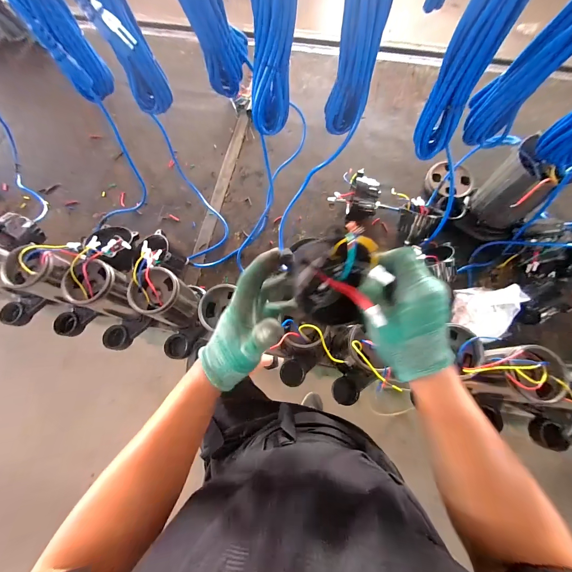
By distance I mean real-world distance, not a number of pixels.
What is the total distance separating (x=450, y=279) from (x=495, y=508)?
42.5cm

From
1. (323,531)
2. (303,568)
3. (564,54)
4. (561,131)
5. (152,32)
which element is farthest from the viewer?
(152,32)

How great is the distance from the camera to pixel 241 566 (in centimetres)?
19.8

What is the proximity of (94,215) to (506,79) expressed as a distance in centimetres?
90.6

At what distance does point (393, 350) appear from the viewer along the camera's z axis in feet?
0.884

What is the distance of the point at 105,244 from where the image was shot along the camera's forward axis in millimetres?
524

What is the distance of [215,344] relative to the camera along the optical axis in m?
0.306

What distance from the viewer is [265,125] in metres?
0.426

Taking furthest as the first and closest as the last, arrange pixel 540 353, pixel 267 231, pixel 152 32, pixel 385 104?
pixel 152 32 > pixel 385 104 > pixel 267 231 > pixel 540 353

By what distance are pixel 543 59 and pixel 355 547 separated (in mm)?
529

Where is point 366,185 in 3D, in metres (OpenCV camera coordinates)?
(0.191, -0.239, 0.640)

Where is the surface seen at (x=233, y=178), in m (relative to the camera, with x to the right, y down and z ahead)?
(-0.150, -0.306, 0.768)

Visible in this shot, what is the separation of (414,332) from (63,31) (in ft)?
2.006

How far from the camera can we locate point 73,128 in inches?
35.02

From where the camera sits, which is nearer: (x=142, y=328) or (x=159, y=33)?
(x=142, y=328)

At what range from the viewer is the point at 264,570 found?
0.636 feet

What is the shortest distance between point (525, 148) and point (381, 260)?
19.01 inches

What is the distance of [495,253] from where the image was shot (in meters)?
0.637

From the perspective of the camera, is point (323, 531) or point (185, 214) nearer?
point (323, 531)

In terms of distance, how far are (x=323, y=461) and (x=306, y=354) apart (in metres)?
0.268

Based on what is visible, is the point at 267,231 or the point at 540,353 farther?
the point at 267,231

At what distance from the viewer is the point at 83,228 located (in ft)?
2.495

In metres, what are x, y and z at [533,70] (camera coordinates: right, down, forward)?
(0.293, -0.254, 0.317)
